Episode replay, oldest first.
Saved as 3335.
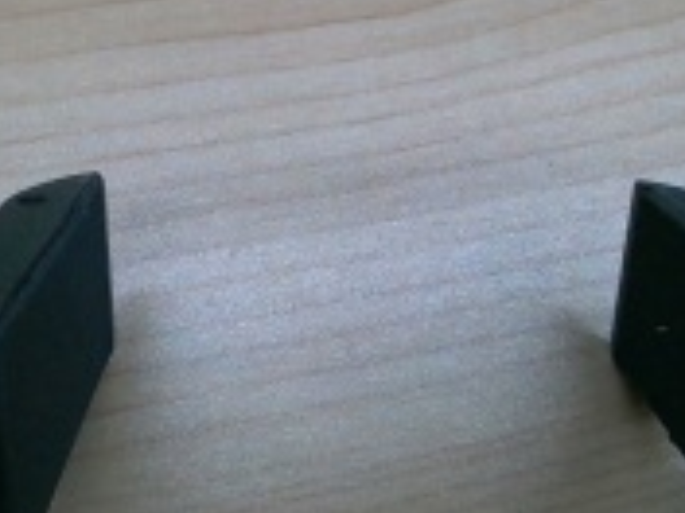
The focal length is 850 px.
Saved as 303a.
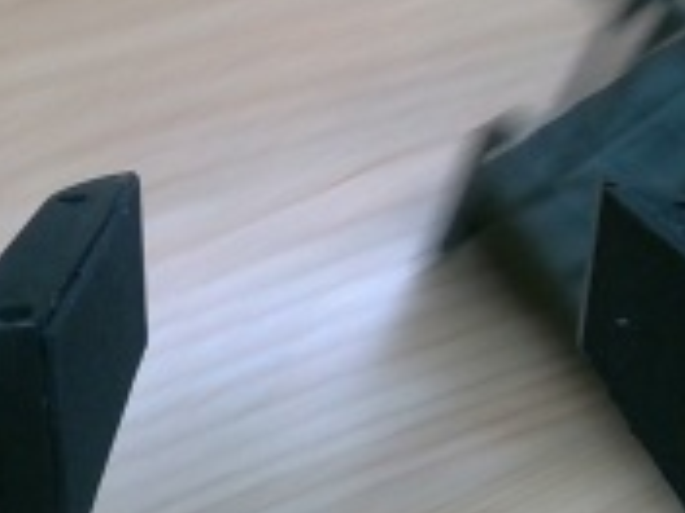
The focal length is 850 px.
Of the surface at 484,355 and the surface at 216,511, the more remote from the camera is the surface at 484,355.
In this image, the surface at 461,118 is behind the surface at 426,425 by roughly 48 mm.
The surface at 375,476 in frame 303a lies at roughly 191 mm from the camera.
